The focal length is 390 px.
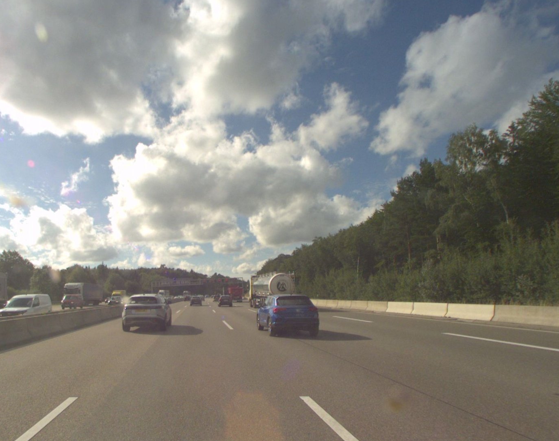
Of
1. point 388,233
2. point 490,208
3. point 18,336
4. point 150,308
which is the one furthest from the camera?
point 388,233

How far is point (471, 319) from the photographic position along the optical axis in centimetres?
2220

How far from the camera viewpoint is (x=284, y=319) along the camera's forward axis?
12831mm

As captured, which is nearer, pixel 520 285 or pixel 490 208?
pixel 520 285

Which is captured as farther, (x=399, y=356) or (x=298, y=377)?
(x=399, y=356)

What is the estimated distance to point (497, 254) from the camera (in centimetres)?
5022

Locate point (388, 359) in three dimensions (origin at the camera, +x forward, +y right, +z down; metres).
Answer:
(9.33, 2.39, 3.15)

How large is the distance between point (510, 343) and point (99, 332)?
47.6 feet

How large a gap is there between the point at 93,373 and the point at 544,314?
60.2ft

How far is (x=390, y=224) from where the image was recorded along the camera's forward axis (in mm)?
83504

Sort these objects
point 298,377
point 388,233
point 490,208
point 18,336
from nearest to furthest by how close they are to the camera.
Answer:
point 298,377, point 18,336, point 490,208, point 388,233

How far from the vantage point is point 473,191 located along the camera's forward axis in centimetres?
6131

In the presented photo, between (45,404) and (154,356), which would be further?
(154,356)

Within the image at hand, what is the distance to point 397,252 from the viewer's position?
73.6m

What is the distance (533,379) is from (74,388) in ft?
25.7

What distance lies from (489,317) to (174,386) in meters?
19.1

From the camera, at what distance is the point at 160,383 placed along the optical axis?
6164 millimetres

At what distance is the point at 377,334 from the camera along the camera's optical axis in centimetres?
1525

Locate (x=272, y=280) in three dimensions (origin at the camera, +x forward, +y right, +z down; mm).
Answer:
(34928, -770, 5243)

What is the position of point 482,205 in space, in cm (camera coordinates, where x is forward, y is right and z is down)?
(5897, 2488, -113)

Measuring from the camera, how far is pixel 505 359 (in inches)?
387

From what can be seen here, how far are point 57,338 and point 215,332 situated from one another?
629 cm

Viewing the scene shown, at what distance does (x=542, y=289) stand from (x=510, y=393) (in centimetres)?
4269
